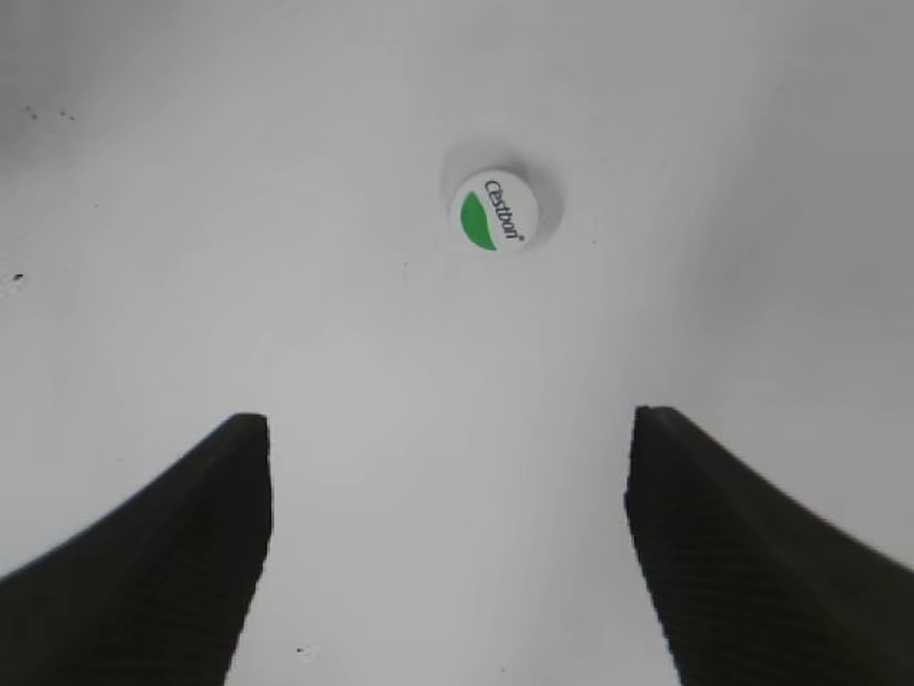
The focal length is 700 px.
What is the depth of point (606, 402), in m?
0.25
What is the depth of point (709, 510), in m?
0.09
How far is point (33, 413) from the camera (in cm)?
26.2
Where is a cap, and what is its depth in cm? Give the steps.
Pixel: (496, 212)
Edge pixels: (475, 174), (518, 249)
Apparent size = √((518 − 475)² + (249 − 174)²) = 86 px
Physical size ≈ 2.8 cm
Depth = focal length × physical size / apparent size = 700 × 2.8 / 86 = 22.8 cm
